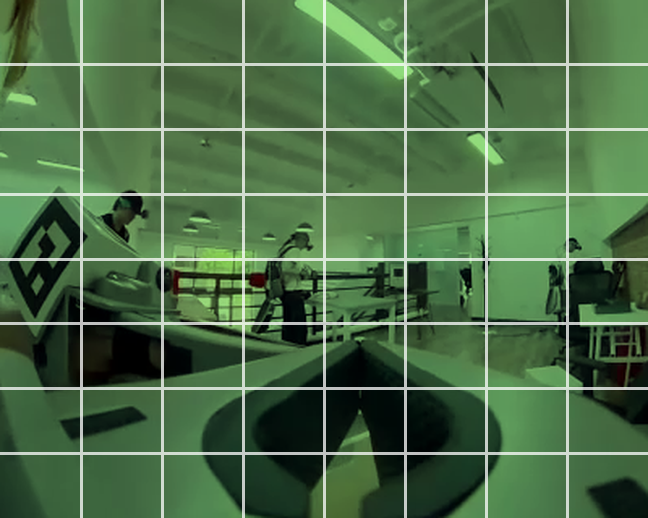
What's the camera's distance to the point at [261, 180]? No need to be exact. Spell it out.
Nineteen feet.
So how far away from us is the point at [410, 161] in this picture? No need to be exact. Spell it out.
Seventeen feet.
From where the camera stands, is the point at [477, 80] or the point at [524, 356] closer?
The point at [477, 80].
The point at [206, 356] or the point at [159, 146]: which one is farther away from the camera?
The point at [159, 146].
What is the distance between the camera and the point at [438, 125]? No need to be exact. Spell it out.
Eleven feet.
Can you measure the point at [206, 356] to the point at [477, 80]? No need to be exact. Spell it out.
Nine feet.
